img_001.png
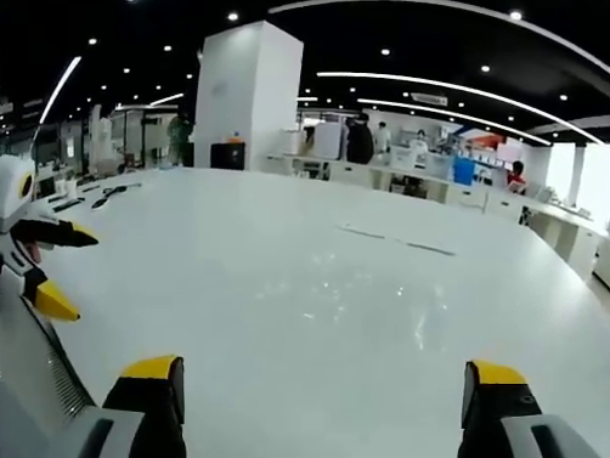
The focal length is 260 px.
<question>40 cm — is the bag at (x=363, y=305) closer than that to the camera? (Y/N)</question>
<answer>Y.</answer>
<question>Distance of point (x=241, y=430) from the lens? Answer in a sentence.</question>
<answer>The distance from the camera to point (x=241, y=430) is 15.1 cm.</answer>
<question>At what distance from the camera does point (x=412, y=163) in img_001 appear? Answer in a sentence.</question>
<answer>The distance between the lens and point (x=412, y=163) in img_001 is 219.3 cm.</answer>
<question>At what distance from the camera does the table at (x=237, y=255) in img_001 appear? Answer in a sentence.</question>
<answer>The camera depth at the table at (x=237, y=255) in img_001 is 44.9 cm.</answer>
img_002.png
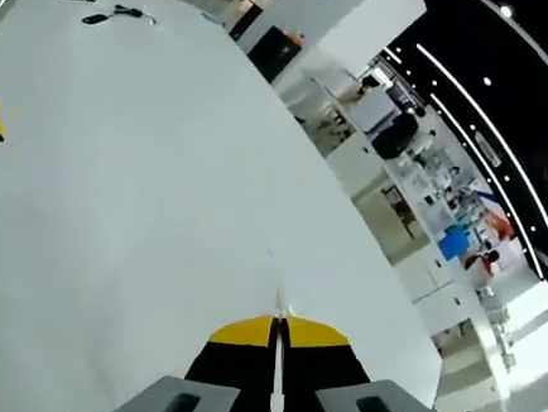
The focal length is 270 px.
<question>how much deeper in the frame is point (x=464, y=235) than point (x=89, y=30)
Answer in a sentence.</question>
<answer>With point (x=89, y=30) set to zero depth, point (x=464, y=235) sits at 135.4 cm.</answer>
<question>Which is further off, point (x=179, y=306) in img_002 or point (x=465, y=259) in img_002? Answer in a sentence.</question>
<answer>When point (x=179, y=306) in img_002 and point (x=465, y=259) in img_002 are compared by camera distance, the farther is point (x=465, y=259) in img_002.</answer>
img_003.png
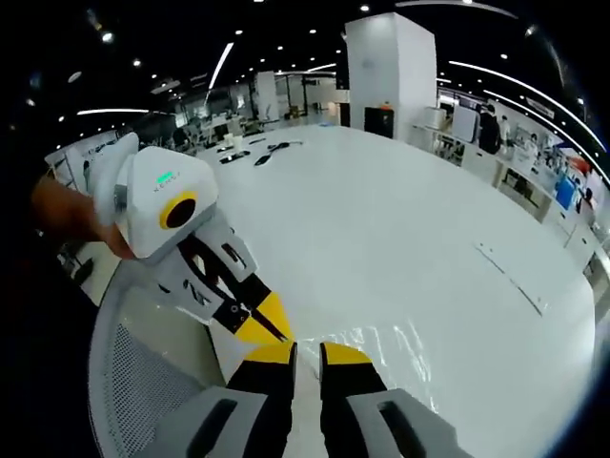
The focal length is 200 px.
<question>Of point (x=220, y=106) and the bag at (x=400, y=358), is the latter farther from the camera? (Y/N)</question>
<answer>N.</answer>
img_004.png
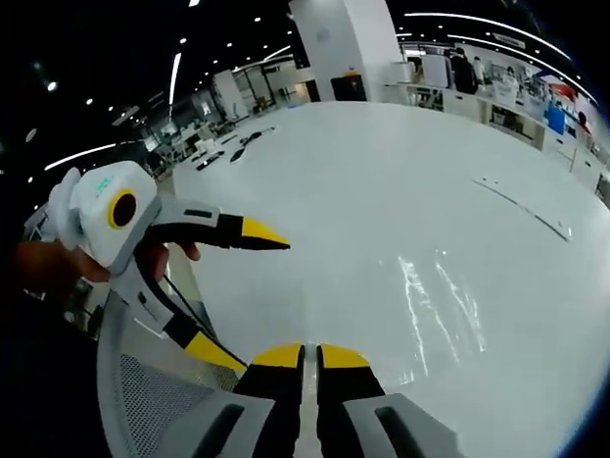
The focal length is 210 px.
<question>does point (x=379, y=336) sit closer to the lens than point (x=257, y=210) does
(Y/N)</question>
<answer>Y.</answer>
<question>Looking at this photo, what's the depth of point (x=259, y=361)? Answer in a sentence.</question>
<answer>From the viewpoint of this photo, point (x=259, y=361) is 7.8 cm away.</answer>
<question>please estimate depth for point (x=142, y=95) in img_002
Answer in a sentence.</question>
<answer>The distance from the camera to point (x=142, y=95) in img_002 is 53.9 cm.</answer>
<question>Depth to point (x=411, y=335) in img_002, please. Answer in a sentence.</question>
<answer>Point (x=411, y=335) in img_002 is at a depth of 75.5 cm.</answer>
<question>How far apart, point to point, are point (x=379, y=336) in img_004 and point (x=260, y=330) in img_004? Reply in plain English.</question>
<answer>Straight-line distance, point (x=379, y=336) in img_004 to point (x=260, y=330) in img_004: 15.5 cm.</answer>
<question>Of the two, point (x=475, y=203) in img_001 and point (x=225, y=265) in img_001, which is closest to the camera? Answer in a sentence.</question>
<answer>Weighing point (x=475, y=203) in img_001 against point (x=225, y=265) in img_001 for camera distance, the nearer is point (x=225, y=265) in img_001.</answer>
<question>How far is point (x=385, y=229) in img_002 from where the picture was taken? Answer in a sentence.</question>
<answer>The distance between the camera and point (x=385, y=229) in img_002 comes out to 380.7 cm.</answer>
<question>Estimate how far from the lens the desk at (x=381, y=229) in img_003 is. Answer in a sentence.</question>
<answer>Judging by eye, the desk at (x=381, y=229) in img_003 is 43.7 cm from the camera.</answer>
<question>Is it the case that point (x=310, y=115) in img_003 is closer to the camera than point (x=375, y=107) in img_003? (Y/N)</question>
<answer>N.</answer>
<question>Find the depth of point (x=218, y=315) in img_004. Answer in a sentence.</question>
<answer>The z-distance from the camera to point (x=218, y=315) in img_004 is 28.3 cm.</answer>
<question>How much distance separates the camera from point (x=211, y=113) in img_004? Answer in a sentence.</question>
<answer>Looking through the camera, point (x=211, y=113) in img_004 is about 499.0 cm away.</answer>
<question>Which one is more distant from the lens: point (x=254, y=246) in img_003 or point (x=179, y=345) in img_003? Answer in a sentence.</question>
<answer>Given point (x=254, y=246) in img_003 and point (x=179, y=345) in img_003, the farther one from the lens is point (x=254, y=246) in img_003.</answer>
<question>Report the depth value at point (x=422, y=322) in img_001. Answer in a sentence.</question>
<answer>The estimated depth of point (x=422, y=322) in img_001 from the camera is 29.3 cm.</answer>
